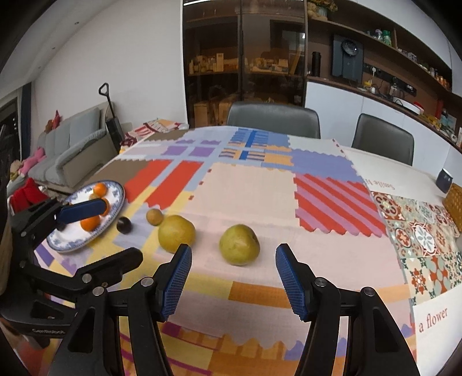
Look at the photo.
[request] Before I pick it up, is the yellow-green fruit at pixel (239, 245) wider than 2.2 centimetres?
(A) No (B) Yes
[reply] B
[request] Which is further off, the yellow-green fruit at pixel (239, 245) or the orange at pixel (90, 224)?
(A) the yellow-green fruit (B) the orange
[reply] B
